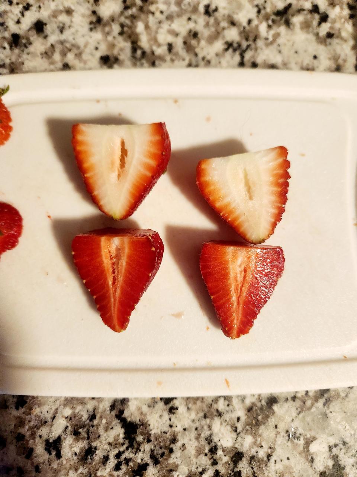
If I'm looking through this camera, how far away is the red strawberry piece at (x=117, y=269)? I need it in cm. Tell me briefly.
The red strawberry piece at (x=117, y=269) is at a depth of 13.8 centimetres.

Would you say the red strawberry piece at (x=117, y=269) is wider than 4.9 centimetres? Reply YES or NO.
NO

